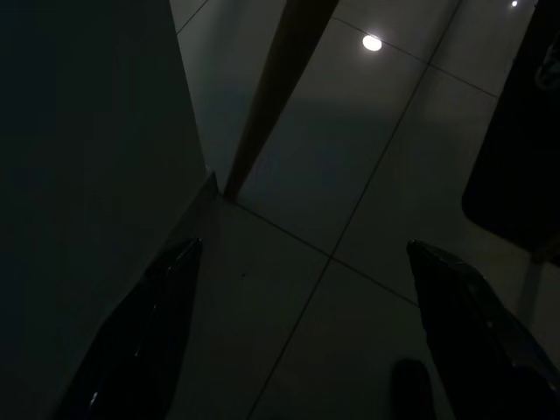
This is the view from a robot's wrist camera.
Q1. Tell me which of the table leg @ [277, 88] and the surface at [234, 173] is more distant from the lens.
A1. surface at [234, 173]

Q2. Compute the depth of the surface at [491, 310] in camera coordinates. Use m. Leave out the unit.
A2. 0.074

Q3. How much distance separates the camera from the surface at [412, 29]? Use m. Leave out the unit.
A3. 0.934

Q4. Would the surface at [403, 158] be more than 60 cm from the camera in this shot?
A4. yep

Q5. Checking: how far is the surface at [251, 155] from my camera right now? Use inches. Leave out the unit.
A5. 22.9

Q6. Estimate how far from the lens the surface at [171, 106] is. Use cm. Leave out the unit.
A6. 41.5

